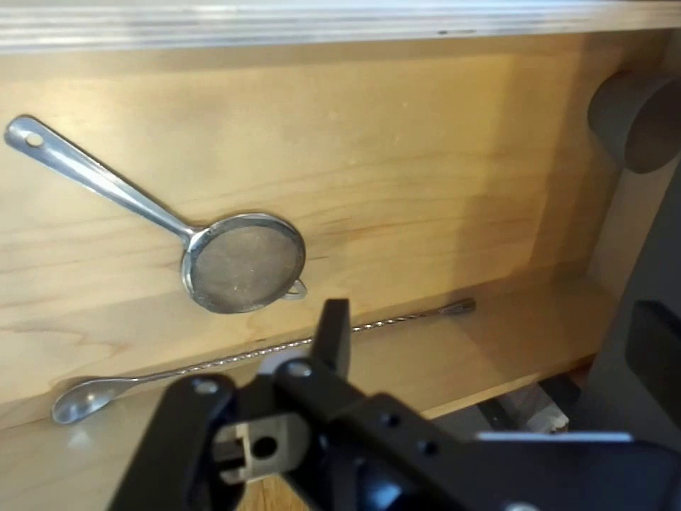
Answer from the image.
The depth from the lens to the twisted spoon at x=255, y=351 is 0.382 m.
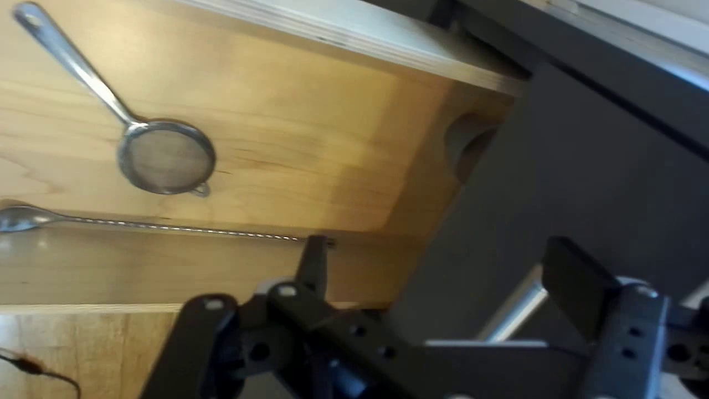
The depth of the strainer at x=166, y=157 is 0.347 m.
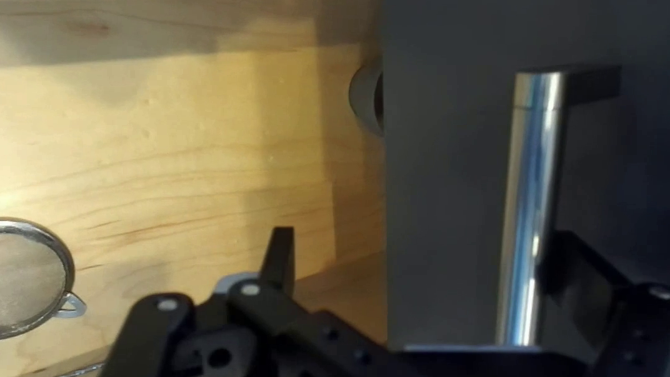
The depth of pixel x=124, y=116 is 0.290 m.
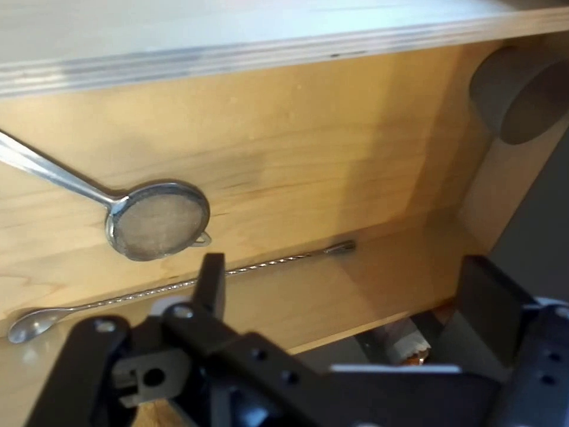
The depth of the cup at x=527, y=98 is 0.317 m.
